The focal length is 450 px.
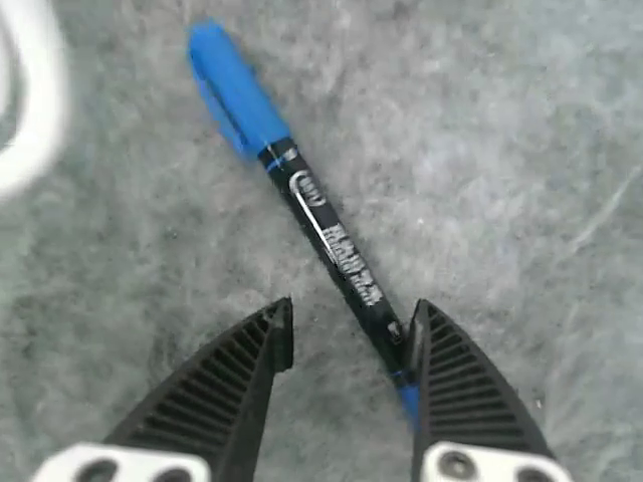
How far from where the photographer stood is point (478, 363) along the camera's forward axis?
0.332 feet

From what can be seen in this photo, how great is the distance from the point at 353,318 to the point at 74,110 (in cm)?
10.9

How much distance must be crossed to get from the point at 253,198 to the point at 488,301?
76 millimetres

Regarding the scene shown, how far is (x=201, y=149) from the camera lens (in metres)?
0.140

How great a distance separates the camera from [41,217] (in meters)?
0.140

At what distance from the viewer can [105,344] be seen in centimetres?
13.5

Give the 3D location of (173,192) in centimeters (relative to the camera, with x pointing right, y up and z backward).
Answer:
(-4.8, 1.5, -13.9)

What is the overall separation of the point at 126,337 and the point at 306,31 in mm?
108

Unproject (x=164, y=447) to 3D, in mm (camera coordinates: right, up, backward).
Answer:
(-29, -36, -80)

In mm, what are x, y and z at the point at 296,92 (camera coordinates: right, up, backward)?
(-10, 46, -140)

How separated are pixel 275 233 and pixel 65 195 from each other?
66 millimetres

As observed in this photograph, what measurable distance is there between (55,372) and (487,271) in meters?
0.131

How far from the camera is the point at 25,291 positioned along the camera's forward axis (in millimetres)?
137

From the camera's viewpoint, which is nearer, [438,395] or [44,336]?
[438,395]

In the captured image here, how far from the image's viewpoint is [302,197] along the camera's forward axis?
128 mm

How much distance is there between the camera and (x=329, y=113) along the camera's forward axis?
13.9 cm

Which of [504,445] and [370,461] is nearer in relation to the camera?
[504,445]

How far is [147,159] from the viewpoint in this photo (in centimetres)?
14.0

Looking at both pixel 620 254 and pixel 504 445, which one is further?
pixel 620 254

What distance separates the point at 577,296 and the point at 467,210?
4.0 cm

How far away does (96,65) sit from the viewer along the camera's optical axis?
0.144 metres
